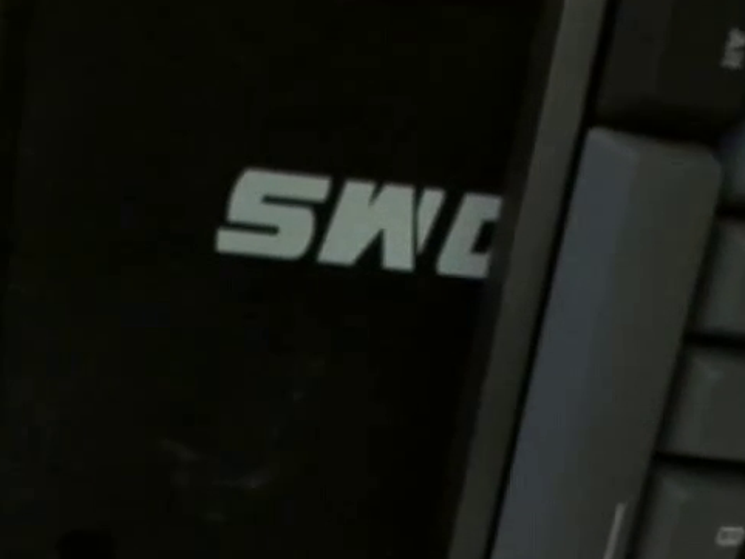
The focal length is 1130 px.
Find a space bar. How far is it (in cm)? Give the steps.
Pixel: (648, 181)
Endpoints: (508, 468), (639, 499)
Size in pixels = √((639 − 508)² + (499 − 468)²) = 135 px
Actual size ≈ 2.0 cm
Depth = focal length × actual size / size in pixels = 1130 × 2.0 / 135 = 16.7 cm
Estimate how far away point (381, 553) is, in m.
0.205
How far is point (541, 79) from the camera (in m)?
0.171
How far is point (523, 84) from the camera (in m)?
0.182
